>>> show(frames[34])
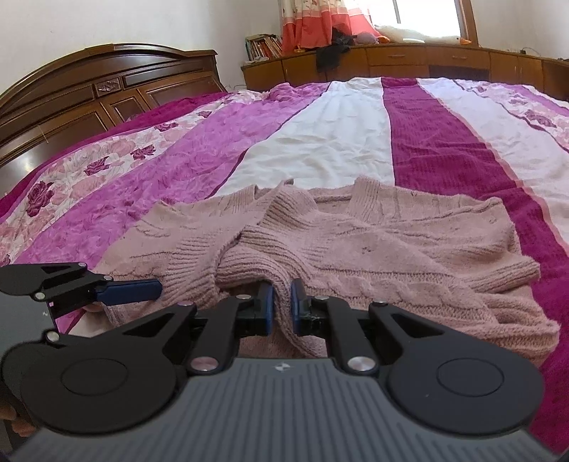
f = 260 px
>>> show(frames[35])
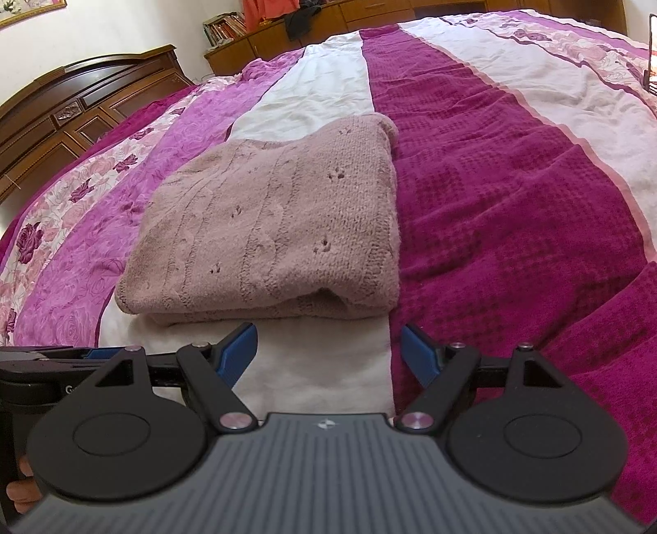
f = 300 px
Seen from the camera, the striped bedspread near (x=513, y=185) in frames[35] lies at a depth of 19 centimeters.
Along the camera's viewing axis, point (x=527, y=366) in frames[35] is 7 centimeters out.
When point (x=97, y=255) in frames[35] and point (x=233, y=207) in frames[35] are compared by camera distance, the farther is point (x=97, y=255) in frames[35].
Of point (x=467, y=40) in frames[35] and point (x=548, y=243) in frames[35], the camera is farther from point (x=467, y=40) in frames[35].
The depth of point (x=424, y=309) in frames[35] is 16 centimeters.
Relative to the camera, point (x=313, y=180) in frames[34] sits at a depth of 38 centimeters.
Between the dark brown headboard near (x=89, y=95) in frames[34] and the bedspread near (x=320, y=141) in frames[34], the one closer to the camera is the bedspread.
